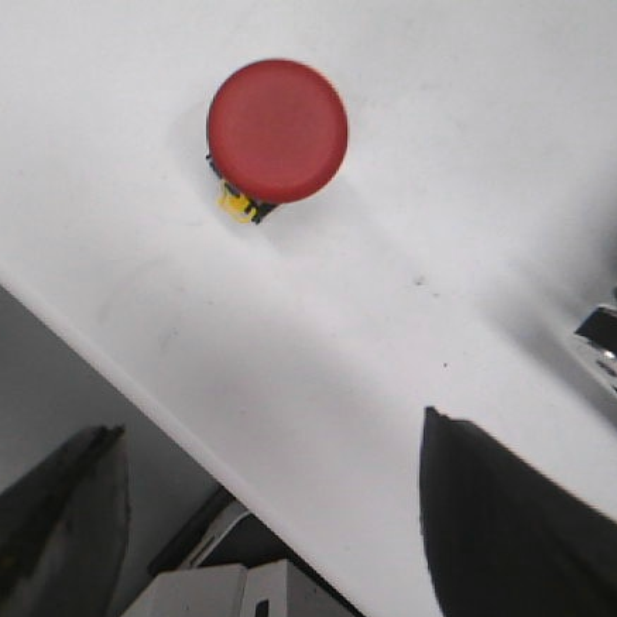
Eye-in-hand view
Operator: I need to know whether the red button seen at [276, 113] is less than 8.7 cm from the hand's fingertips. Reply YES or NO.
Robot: NO
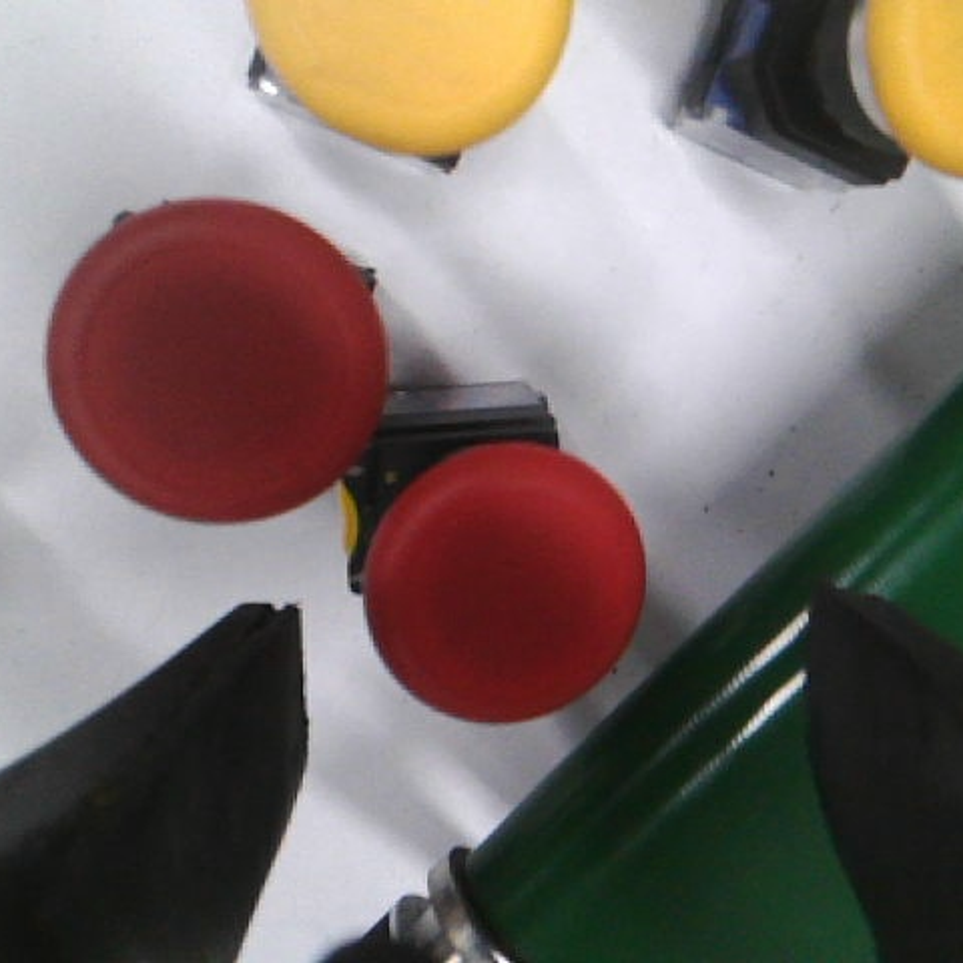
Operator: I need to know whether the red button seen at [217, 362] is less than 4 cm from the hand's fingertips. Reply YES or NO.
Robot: NO
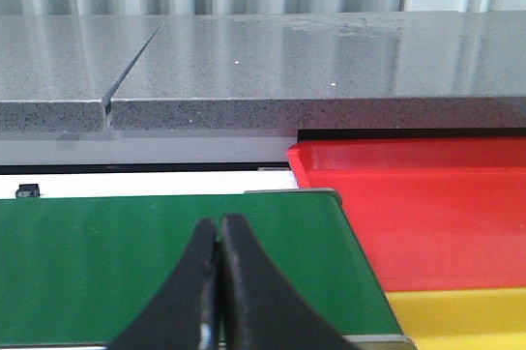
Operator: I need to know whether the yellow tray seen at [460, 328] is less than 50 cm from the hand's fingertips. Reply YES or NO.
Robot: YES
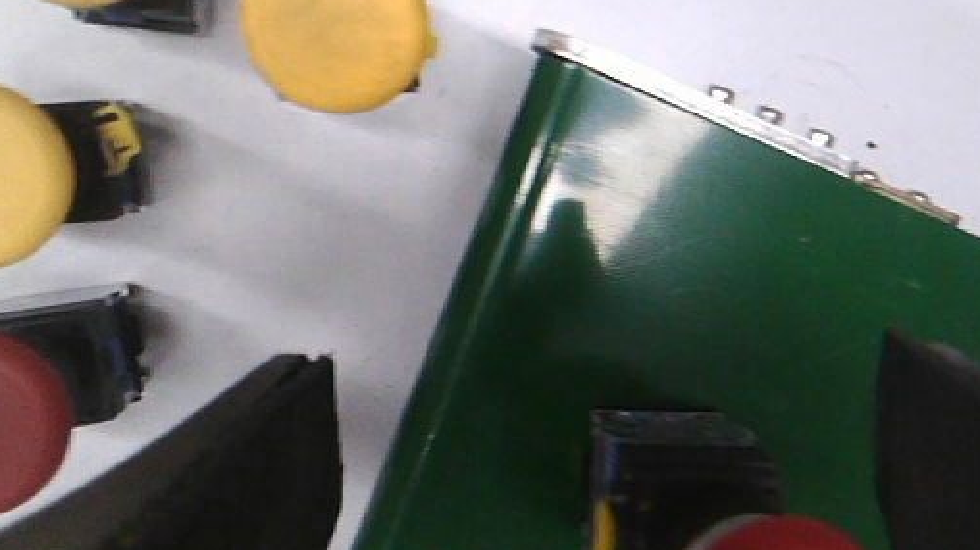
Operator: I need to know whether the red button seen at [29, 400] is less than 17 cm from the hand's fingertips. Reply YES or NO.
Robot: YES
